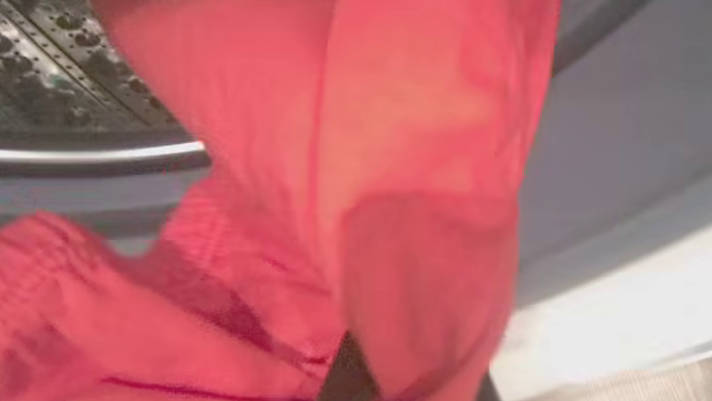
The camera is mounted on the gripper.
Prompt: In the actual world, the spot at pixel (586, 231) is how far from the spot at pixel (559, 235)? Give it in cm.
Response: 1

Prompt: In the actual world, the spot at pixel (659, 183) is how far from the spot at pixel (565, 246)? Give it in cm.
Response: 4

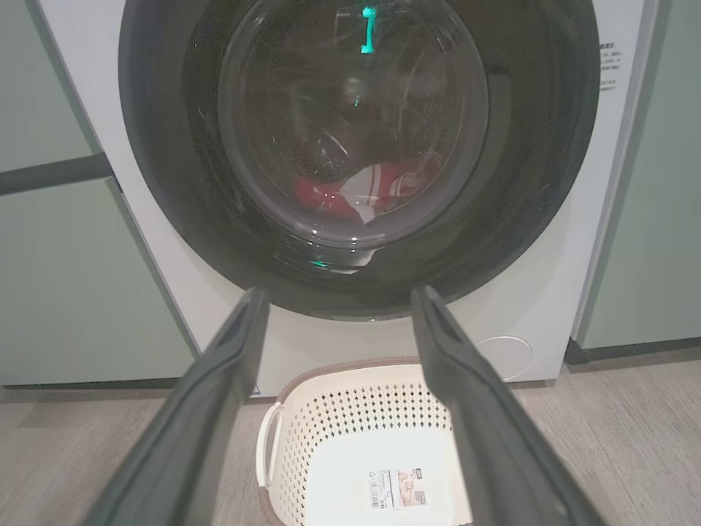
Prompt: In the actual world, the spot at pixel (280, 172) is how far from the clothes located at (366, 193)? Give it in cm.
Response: 13

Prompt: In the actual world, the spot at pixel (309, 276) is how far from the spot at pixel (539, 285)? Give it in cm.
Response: 34

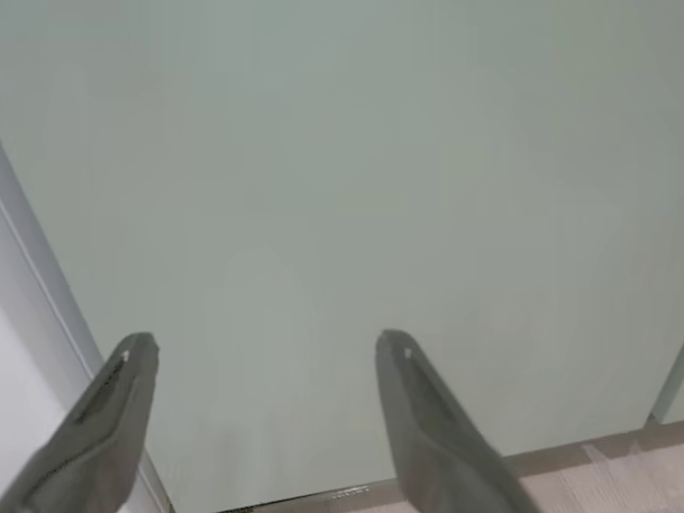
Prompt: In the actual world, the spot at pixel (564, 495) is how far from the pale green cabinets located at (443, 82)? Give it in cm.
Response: 47

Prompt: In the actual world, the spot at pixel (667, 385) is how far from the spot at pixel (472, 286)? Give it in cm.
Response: 25

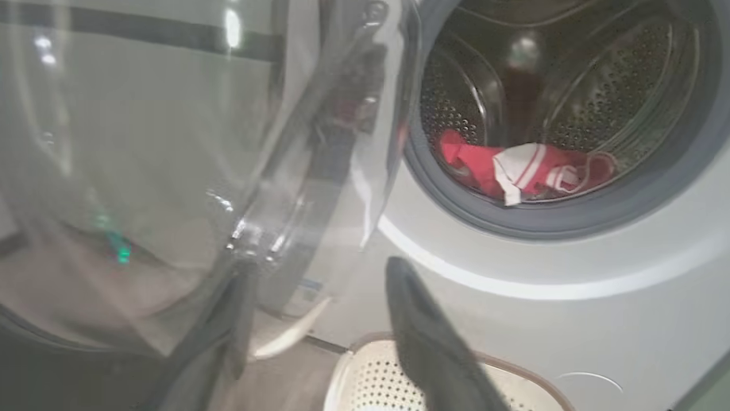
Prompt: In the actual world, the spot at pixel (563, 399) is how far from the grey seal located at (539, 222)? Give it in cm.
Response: 23

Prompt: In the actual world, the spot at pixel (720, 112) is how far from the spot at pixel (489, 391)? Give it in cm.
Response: 49

